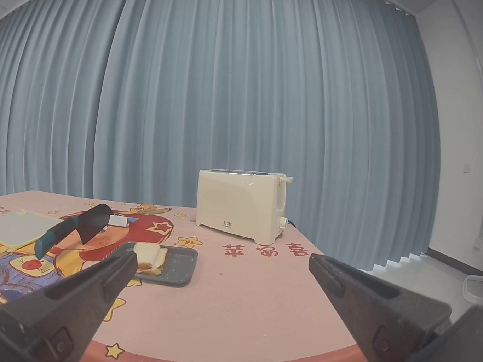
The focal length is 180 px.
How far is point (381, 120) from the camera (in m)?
1.182
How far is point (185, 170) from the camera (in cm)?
116.2
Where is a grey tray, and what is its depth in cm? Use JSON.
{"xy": [180, 258], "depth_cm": 32.0}
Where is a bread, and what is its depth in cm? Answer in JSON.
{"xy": [150, 255], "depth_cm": 28.2}
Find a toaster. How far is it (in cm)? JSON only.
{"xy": [244, 204], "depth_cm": 41.9}
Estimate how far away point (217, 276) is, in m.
0.273
